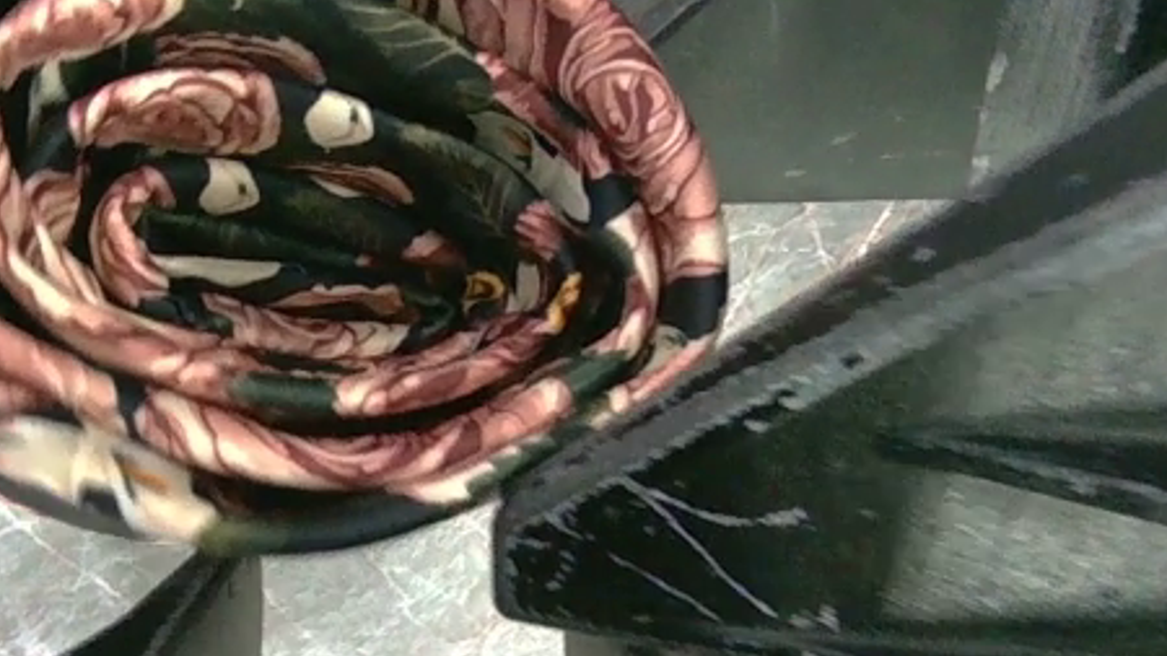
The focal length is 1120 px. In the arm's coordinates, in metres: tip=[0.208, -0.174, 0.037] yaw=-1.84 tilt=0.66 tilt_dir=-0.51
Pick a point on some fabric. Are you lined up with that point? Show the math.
Fabric: pixel (255, 190)
Where the gripper would land, going straight down: (375, 489)
Gap right in the picture ≈ -0.019 m
Gap up in the picture ≈ 0.049 m
Picture right, in the arm's axes = (cos(yaw), sin(yaw)) = (cos(-1.84), sin(-1.84)) = (-0.266, -0.964)
Picture up, in the arm's axes = (-sin(yaw), cos(yaw)) = (0.964, -0.266)
Move = gap right × picture right + gap up × picture up = -0.019 × (-0.266, -0.964) + 0.049 × (0.964, -0.266) = (0.052, 0.005) m
Target = tip + move = (0.208, -0.174) + (0.052, 0.005) = (0.260, -0.169) m
Length of the move = √(0.052² + 0.005²) = 0.052 m
Lined up (within 0.02 m)? 0.052 ≥ 0.02, so no
